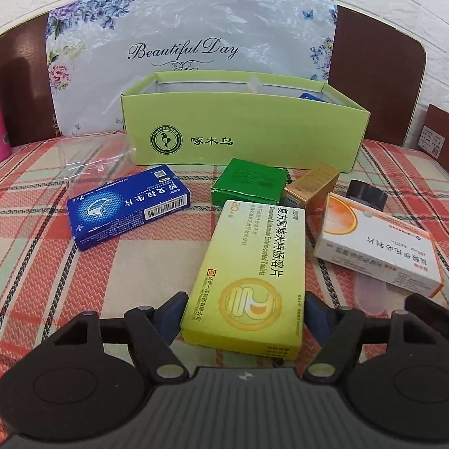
[request] Please report the distance between the lens and the dark green box at pixel (248, 182). Answer in metres. Reply in plain English.
[reply] It's roughly 0.234 m from the lens.
[request] The white-and-orange box at pixel (379, 245) from the plaid-covered table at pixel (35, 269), distance, in metres? Reply in plain English.
[reply] ~0.278 m
[request] For the blue medicine box at pixel (127, 215) and the open green storage box at pixel (245, 137), which is farther from the camera? Reply in plain English.
[reply] It would be the open green storage box.
[request] would the yellow-green tablet box at pixel (251, 276) be more than 0.03 m across
[reply] Yes.
